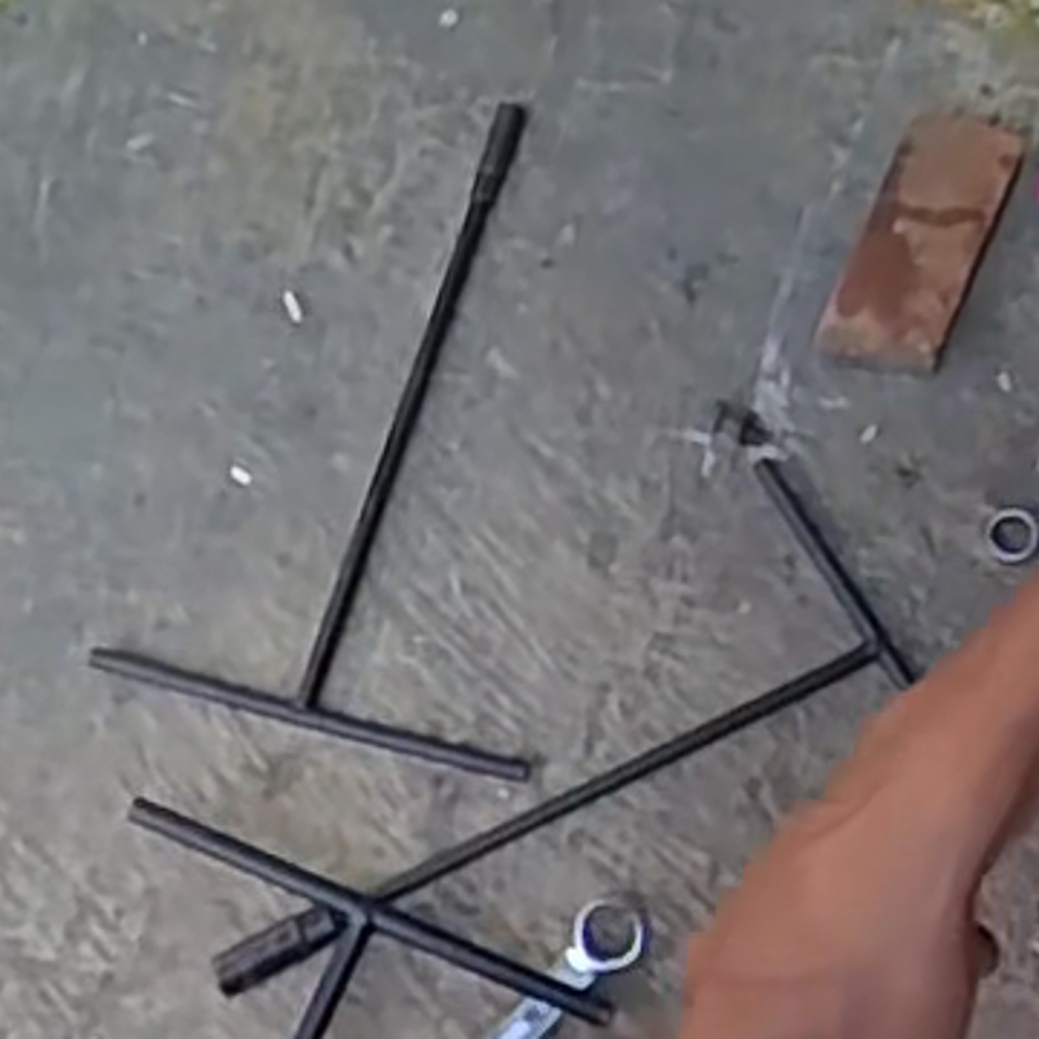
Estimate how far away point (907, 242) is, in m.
0.730
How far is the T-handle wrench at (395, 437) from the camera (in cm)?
73.5
